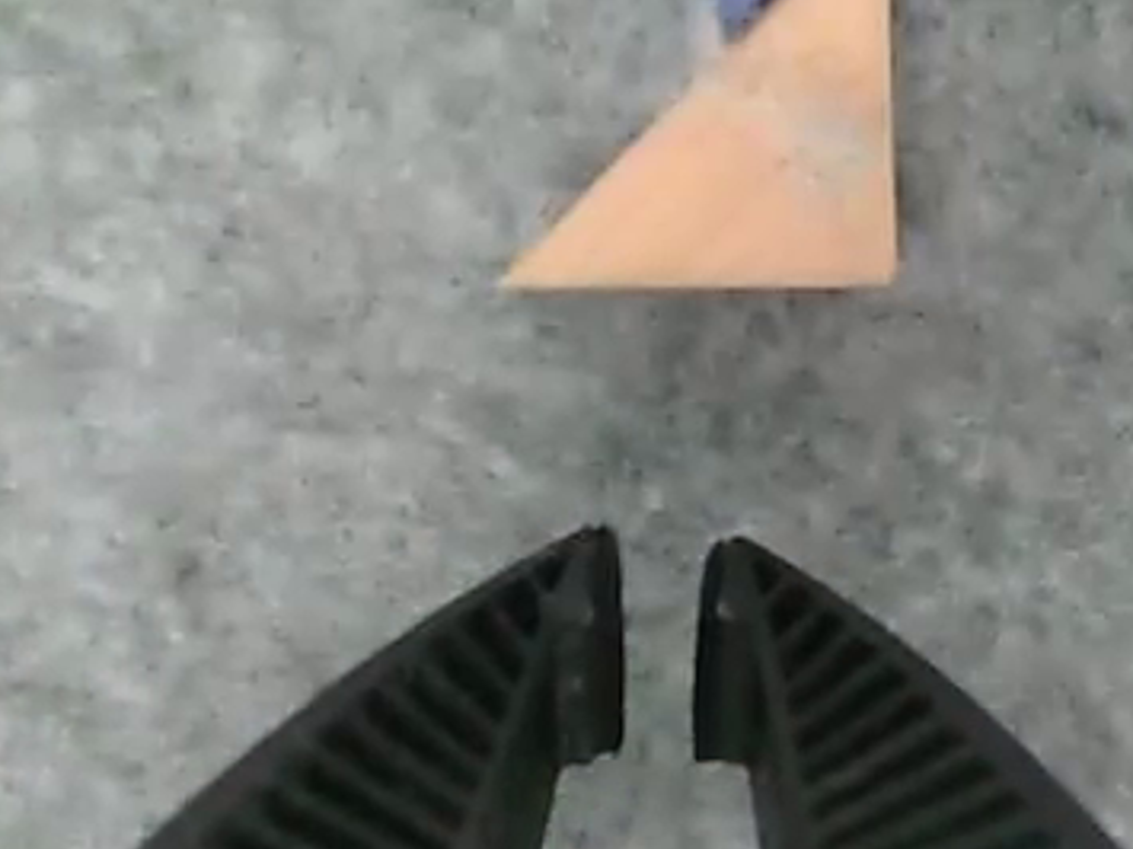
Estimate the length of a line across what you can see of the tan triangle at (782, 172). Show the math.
Physical size ≈ 2.5 cm
Edges: (690, 83), (892, 279)
Size in the image = √((892 - 690)² + (279 - 83)²) = 281 px
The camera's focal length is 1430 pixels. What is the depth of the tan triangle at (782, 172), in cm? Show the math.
Distance from the camera = focal length × physical size / size in the image = 1430 × 2.5 / 281 = 12.7 cm
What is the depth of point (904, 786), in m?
0.096
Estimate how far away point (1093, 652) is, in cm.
14.3
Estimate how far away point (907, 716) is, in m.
0.105
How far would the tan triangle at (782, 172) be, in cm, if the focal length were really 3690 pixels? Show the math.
Distance from the camera = focal length × physical size / size in the image = 3690 × 2.5 / 281 = 32.8 cm
